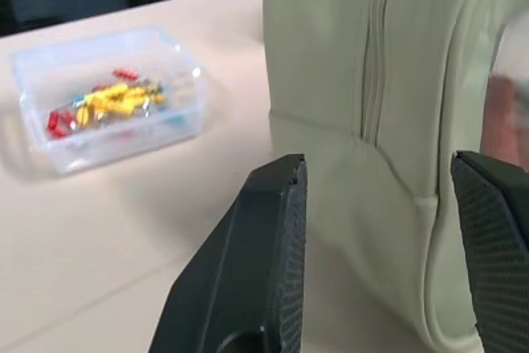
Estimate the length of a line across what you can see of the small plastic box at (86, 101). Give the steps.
Actual size ≈ 12.3 cm
Edge pixels: (22, 117), (201, 73)
Size in pixels = √((201 - 22)² + (117 - 73)²) = 184 px
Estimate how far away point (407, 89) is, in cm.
16.1
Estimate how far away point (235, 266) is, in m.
0.066
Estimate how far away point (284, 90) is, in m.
0.219
